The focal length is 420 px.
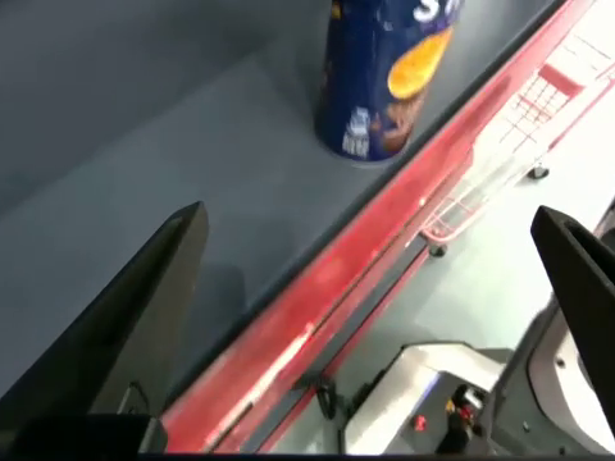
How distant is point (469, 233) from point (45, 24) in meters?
1.243

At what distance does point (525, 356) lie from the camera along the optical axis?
0.351 m

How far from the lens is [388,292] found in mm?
1122

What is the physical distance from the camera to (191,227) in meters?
0.114

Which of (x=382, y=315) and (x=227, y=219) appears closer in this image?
(x=227, y=219)

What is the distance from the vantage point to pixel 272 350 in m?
0.240

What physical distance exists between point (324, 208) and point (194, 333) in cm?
10.4

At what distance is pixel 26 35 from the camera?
0.311m

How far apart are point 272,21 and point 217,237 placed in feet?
0.631

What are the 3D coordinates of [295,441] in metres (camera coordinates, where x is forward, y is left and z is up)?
(1.019, 0.028, -0.515)

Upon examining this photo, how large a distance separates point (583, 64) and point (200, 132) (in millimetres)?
687

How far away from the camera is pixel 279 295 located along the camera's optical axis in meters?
0.236

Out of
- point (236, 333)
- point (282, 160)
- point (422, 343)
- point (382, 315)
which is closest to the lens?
point (236, 333)

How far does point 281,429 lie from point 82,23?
903mm

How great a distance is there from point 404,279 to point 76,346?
1.122 metres

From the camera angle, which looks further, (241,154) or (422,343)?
(422,343)

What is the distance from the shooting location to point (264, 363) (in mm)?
240

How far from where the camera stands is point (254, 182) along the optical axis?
0.267 meters

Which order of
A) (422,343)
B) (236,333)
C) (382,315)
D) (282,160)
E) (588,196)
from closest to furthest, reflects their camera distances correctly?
(236,333), (282,160), (422,343), (382,315), (588,196)

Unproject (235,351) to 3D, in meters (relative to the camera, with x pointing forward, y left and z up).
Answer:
(0.220, 0.037, -0.063)

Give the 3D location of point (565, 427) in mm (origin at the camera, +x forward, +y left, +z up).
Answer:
(312, -204, -155)

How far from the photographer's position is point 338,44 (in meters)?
0.213
